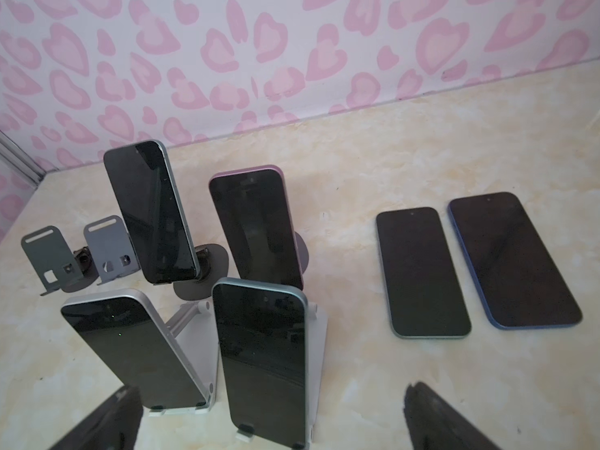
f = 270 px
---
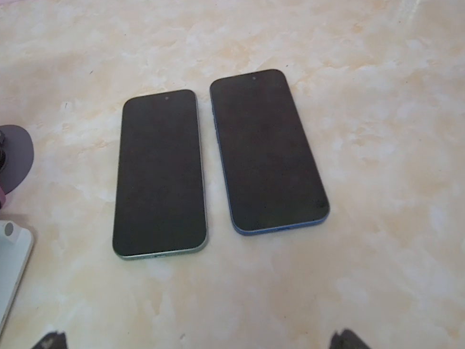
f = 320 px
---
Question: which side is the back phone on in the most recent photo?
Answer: left

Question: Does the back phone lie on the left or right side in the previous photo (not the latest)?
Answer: right

